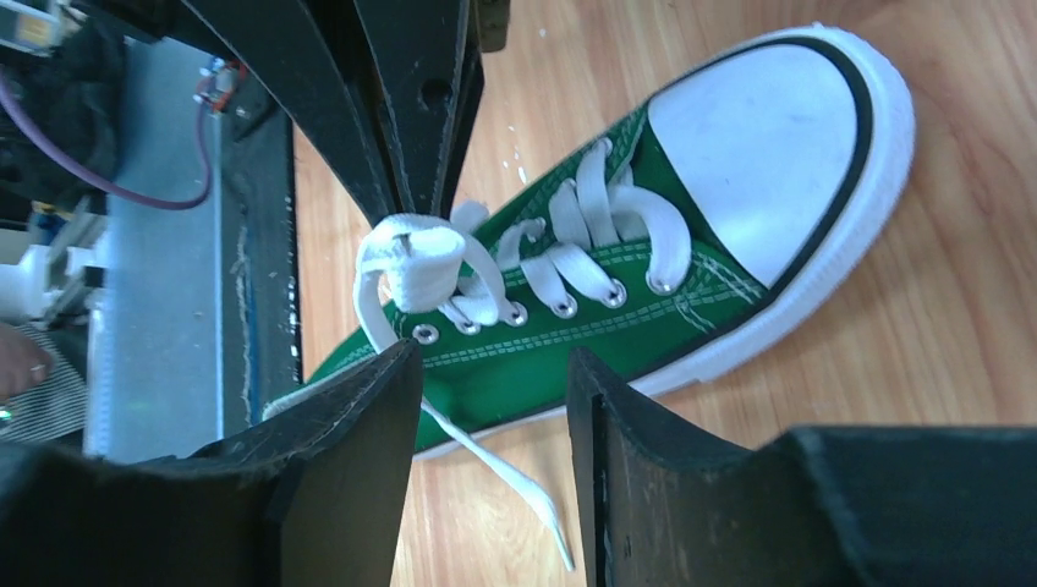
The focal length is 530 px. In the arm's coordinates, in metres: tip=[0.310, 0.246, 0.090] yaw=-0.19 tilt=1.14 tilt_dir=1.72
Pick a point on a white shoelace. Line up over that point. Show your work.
White shoelace: at (416, 250)
Going straight down, the gripper lands at: (618, 358)
Offset right in the image ≈ -0.003 m
Offset up in the image ≈ 0.026 m
Image right, in the arm's axes = (cos(yaw), sin(yaw)) = (cos(-0.19), sin(-0.19)) = (0.982, -0.189)
Image up, in the arm's axes = (-sin(yaw), cos(yaw)) = (0.189, 0.982)
Move = offset right × image right + offset up × image up = -0.003 × (0.982, -0.189) + 0.026 × (0.189, 0.982) = (0.002, 0.026) m
New position = tip + move = (0.310, 0.246) + (0.002, 0.026) = (0.312, 0.272) m
Distance to move = √(0.002² + 0.026²) = 0.026 m
Lined up before moving (within 0.02 m)? 0.026 ≥ 0.02, so no
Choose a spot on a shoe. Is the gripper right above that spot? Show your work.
Shoe: at (681, 241)
Going straight down, the gripper lands at: (618, 358)
Offset right in the image ≈ 0.045 m
Offset up in the image ≈ 0.032 m
Image right, in the arm's axes = (cos(yaw), sin(yaw)) = (cos(-0.19), sin(-0.19)) = (0.982, -0.189)
Image up, in the arm's axes = (-sin(yaw), cos(yaw)) = (0.189, 0.982)
Move = offset right × image right + offset up × image up = 0.045 × (0.982, -0.189) + 0.032 × (0.189, 0.982) = (0.050, 0.023) m
New position = tip + move = (0.310, 0.246) + (0.050, 0.023) = (0.360, 0.269) m
Distance to move = √(0.050² + 0.023²) = 0.055 m
Lined up (within 0.02 m)? 0.055 ≥ 0.02, so no
